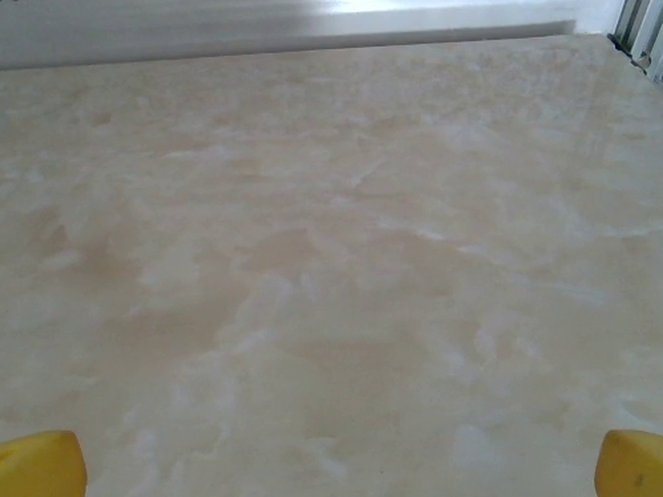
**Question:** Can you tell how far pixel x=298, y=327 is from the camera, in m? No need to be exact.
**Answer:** About 0.22 m

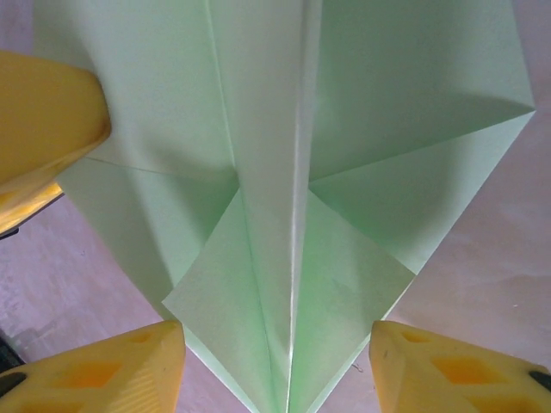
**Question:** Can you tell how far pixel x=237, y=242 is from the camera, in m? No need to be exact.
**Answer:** About 0.09 m

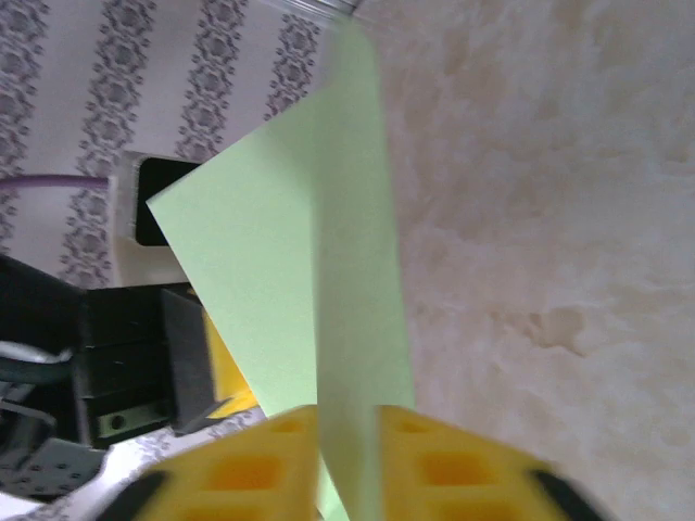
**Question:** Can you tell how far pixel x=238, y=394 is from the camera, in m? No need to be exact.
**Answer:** About 0.15 m

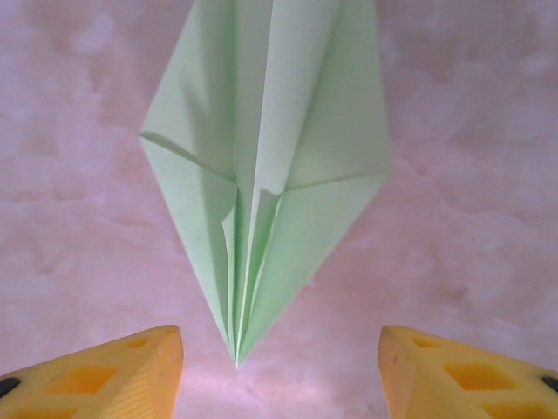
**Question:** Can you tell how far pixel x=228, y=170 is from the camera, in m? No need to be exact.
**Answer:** About 0.19 m

